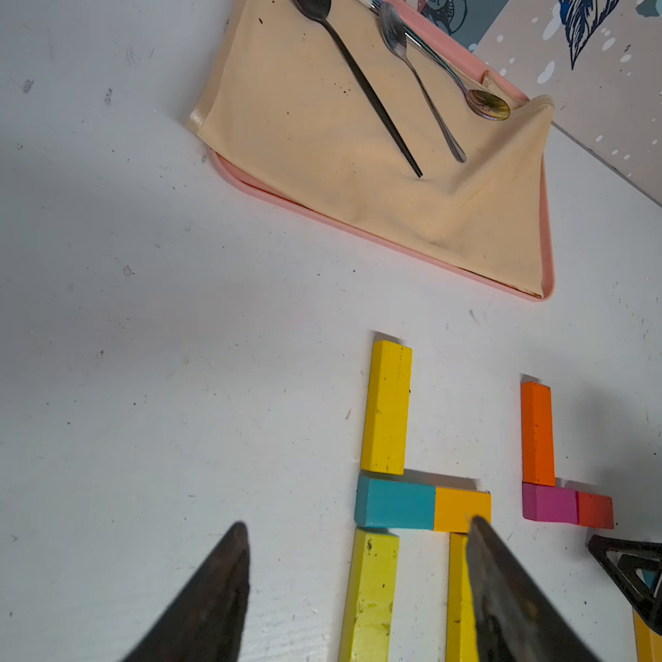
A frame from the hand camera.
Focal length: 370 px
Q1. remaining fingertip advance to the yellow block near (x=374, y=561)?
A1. about 90 millimetres

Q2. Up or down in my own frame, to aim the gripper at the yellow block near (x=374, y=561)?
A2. down

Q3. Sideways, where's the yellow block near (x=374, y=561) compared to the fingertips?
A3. 13 millimetres to the right

